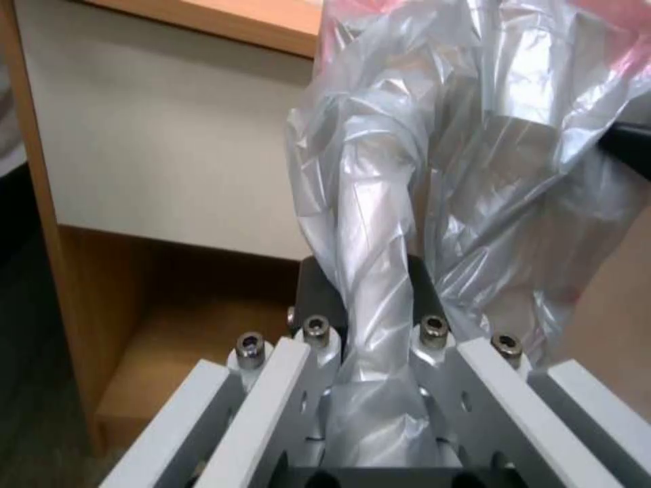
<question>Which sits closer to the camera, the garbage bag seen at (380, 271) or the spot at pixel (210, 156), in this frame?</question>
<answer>It looks like the garbage bag seen at (380, 271) is nearer.</answer>
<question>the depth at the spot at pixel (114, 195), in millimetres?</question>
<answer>Looks like 298 mm.</answer>
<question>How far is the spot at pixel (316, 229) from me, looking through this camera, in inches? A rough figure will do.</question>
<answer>5 in.</answer>
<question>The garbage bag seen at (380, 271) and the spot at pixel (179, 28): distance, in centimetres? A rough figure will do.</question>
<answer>Roughly 23 cm.</answer>
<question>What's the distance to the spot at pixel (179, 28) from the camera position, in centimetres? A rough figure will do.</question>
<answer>24 cm or so.</answer>
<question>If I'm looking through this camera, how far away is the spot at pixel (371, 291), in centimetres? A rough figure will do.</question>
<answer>10 cm.</answer>
